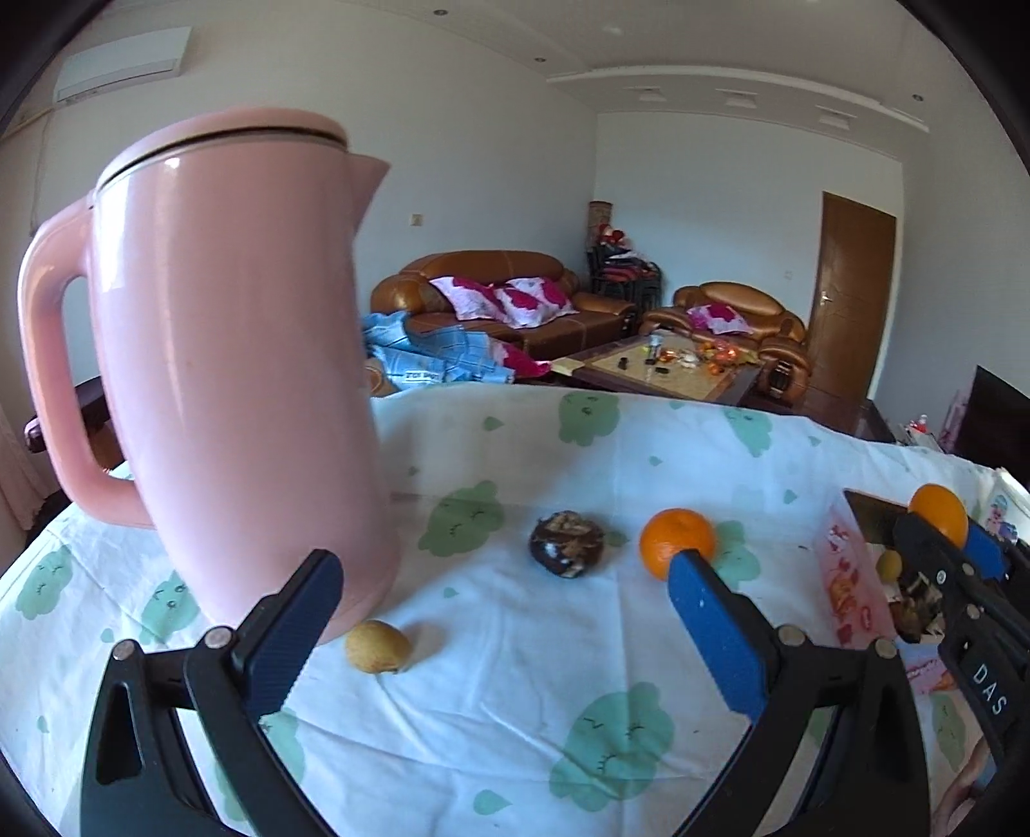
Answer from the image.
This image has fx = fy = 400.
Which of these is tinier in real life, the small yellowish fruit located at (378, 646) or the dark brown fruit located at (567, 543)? small yellowish fruit
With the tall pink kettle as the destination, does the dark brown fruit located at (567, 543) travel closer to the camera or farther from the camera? closer
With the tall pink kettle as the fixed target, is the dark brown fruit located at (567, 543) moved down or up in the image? up
